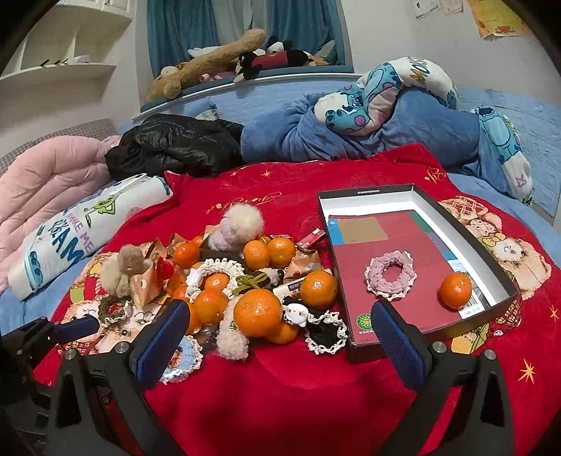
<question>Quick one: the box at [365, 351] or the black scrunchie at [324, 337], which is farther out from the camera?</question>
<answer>black scrunchie</answer>
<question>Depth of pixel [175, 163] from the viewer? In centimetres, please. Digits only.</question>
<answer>71.2</answer>
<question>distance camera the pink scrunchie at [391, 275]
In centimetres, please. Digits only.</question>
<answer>23.3</answer>
